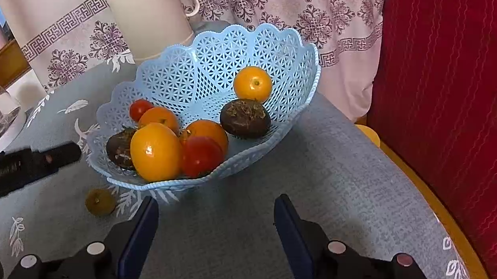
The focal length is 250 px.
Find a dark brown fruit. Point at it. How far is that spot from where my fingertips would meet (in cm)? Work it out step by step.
Where the fingertips would meet: at (218, 204), depth ~ 12.9 cm
Dark brown fruit: at (243, 118), depth ~ 19.0 cm
Forward = object depth - fingertip depth = 19.0 - 12.9 = 6.1 cm
Right of the fingertips ~ 2.1 cm
Down from the fingertips ~ -5.1 cm
Straight-line distance = sqrt(forward**2 + right**2 + down**2) = sqrt(6.1**2 + 2.1**2 + (-5.1)**2) = 8.2 cm
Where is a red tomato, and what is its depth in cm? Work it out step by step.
Location: (202, 152)
Edge pixels: (182, 157), (223, 157)
Size in the image = 223 - 182 = 41 px
True size ~ 2.7 cm
Depth = focal length * true size / size in the image = 250 * 2.7 / 41 = 16.5 cm
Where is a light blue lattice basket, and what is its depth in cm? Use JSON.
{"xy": [190, 80], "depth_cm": 29.0}
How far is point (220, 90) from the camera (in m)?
0.28
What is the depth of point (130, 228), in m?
0.09
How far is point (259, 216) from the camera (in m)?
0.15
